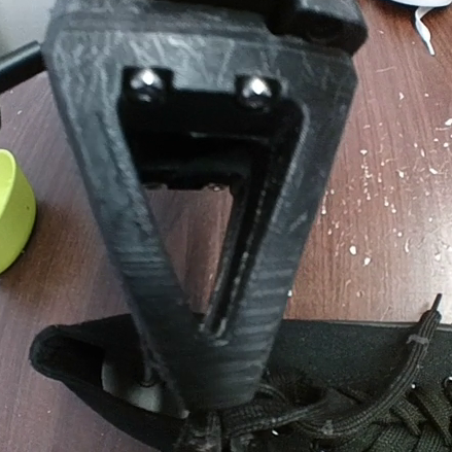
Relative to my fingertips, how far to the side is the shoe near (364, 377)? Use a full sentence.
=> The lateral offset of the shoe near (364, 377) from the gripper fingertips is 5.3 cm to the right.
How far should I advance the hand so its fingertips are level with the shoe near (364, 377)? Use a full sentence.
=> The approach-axis offset between the TCP and the shoe near (364, 377) is 1.7 cm.
